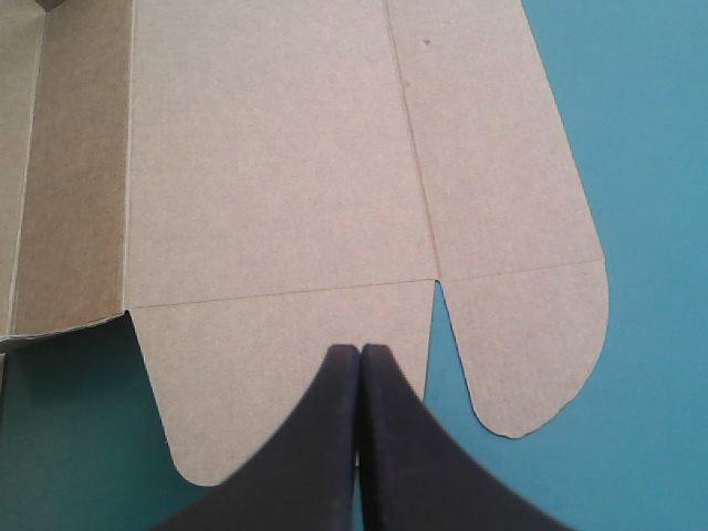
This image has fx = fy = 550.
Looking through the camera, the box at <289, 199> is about 35.0 cm away.
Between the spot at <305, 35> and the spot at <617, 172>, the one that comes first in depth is the spot at <617, 172>.
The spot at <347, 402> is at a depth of 9.2 cm.
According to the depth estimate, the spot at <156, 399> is 28.7 cm from the camera.
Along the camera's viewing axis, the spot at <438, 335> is 31.5 cm out.
